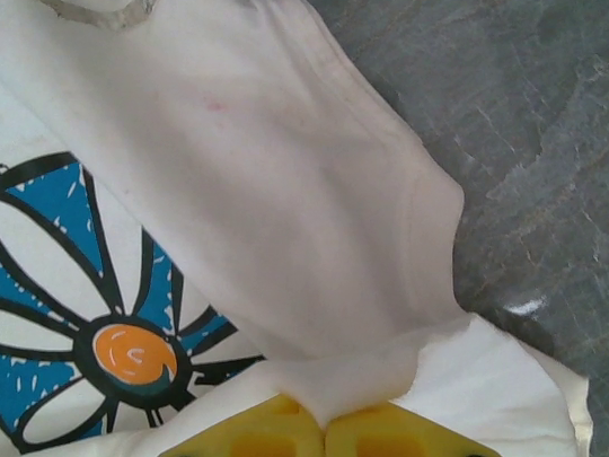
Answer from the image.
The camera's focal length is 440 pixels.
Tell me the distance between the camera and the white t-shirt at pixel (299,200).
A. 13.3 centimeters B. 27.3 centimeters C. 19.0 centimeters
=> C
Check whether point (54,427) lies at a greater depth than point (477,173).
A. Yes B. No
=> A
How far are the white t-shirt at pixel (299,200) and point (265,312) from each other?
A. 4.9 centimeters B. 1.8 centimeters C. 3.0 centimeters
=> A
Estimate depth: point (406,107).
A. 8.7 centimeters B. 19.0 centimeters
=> B
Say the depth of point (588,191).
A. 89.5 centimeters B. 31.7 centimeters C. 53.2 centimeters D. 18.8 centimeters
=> D
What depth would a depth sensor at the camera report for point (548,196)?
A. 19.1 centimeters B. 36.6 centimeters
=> A
